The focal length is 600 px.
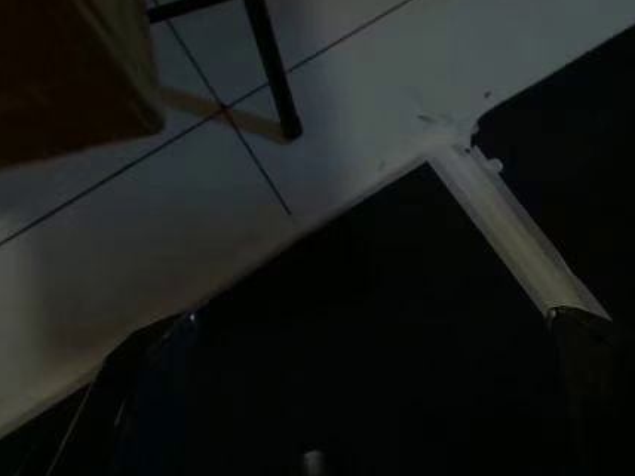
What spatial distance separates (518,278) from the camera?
70.3cm

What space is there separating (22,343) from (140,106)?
1.889 ft

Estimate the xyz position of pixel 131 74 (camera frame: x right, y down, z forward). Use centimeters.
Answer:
(-7.6, -6.6, 24.5)

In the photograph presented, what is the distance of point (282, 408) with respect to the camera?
0.693 m

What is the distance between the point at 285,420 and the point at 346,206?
0.870ft

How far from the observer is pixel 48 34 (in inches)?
7.94

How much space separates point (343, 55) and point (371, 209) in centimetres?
21.1

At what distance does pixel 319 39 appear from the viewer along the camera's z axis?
787 millimetres

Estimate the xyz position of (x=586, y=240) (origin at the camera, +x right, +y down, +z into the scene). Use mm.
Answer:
(324, 4, 708)

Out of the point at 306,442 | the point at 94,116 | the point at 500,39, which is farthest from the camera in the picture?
the point at 500,39

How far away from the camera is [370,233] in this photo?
729 mm

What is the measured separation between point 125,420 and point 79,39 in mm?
173

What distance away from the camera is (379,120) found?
75.7cm

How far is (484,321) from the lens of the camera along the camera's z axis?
697 mm

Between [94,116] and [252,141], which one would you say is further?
[252,141]

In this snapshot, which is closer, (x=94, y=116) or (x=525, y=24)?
(x=94, y=116)

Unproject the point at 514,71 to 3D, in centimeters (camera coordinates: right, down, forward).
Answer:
(25.3, -21.3, 76.1)

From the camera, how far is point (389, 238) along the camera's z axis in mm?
726

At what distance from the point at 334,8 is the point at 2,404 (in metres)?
0.650

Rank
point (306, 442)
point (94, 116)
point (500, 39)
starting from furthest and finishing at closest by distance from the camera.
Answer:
point (500, 39) → point (306, 442) → point (94, 116)

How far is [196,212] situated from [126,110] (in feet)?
1.609

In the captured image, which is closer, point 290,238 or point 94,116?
point 94,116

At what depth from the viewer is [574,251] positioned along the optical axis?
0.706 meters
